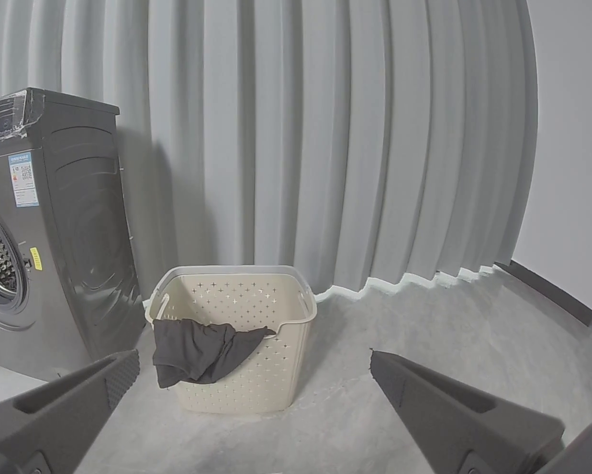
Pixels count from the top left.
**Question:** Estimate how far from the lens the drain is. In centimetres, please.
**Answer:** Not in view.

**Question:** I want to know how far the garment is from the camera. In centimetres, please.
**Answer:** 45.5

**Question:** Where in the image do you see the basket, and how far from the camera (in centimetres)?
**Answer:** 240,383, 54.9 centimetres

